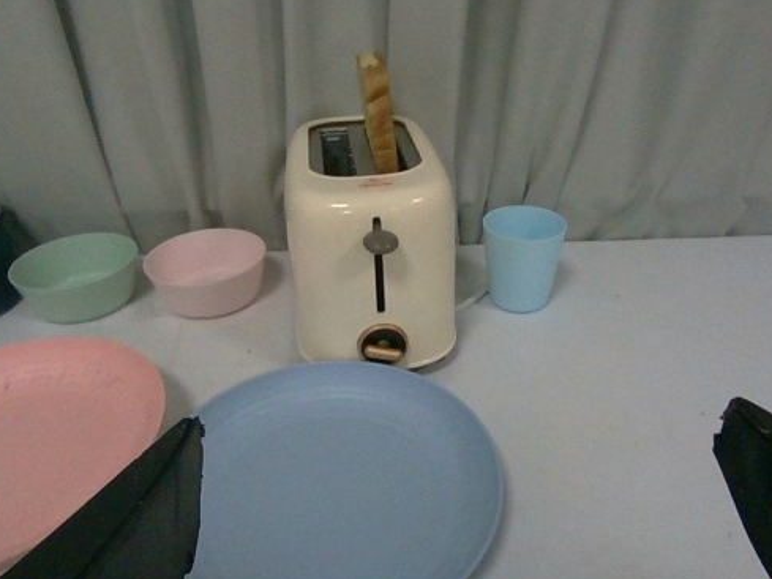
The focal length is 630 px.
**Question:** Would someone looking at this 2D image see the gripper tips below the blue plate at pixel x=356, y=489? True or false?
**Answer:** False

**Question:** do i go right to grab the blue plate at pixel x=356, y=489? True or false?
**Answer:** False

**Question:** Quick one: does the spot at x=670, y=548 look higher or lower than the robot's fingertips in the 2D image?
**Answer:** Lower

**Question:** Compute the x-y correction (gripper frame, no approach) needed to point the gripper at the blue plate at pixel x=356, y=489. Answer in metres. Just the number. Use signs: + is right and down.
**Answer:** (-0.026, 0.255)

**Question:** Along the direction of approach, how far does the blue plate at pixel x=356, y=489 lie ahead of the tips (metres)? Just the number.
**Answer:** 0.212

